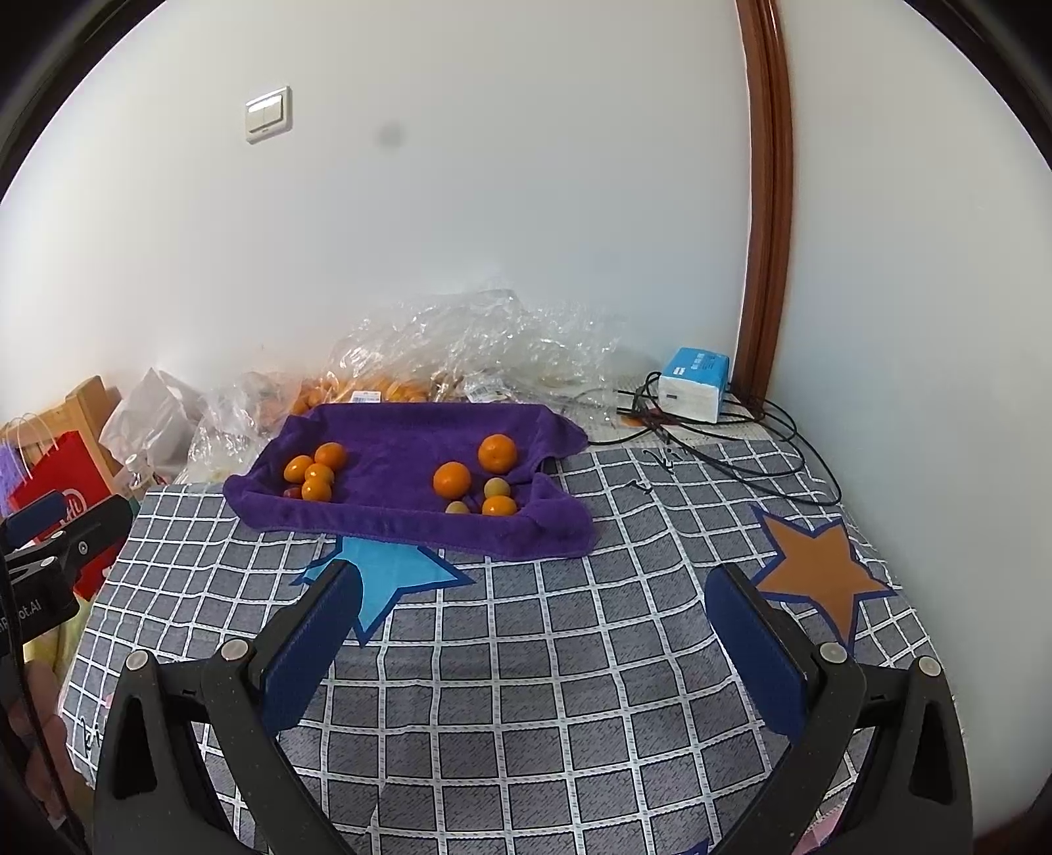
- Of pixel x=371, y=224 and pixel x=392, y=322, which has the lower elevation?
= pixel x=392, y=322
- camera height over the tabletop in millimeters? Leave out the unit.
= 279
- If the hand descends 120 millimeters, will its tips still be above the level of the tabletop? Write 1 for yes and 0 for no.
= 1
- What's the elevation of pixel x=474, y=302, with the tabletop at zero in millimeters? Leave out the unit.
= 132
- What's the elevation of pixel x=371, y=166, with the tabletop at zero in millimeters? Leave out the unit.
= 371
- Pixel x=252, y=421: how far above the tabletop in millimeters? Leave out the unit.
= 49
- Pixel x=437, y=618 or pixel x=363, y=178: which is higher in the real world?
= pixel x=363, y=178
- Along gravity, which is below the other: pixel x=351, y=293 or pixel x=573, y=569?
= pixel x=573, y=569
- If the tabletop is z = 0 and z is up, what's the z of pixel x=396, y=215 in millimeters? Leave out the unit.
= 282
